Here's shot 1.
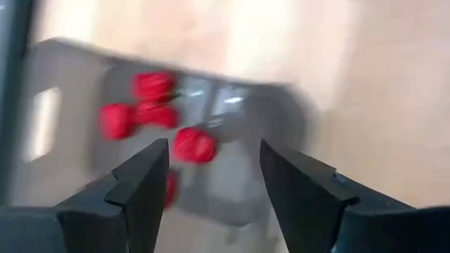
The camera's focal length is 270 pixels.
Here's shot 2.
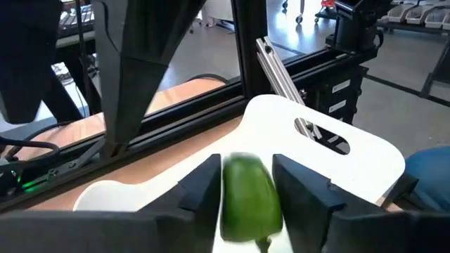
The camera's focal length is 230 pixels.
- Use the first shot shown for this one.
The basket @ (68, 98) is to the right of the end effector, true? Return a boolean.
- false
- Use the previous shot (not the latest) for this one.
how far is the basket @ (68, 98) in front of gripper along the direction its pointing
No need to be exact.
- Looks like 162 millimetres.
